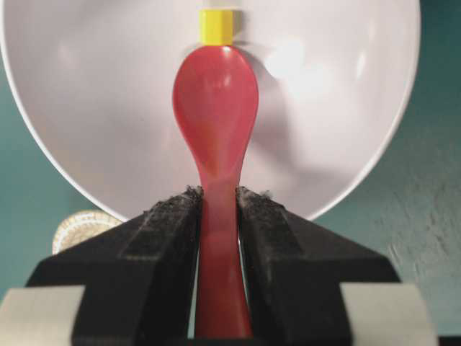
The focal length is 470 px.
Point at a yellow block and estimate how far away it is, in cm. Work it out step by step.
Location: (215, 27)
Endpoints: (200, 27), (233, 27)
Apparent span = 233 - 200 = 33 px
Real span: about 1.5 cm
Depth = focal length * real span / apparent span = 470 * 1.5 / 33 = 21.4 cm
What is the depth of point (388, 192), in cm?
24.4
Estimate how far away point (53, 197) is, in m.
0.29
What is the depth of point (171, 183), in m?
0.21
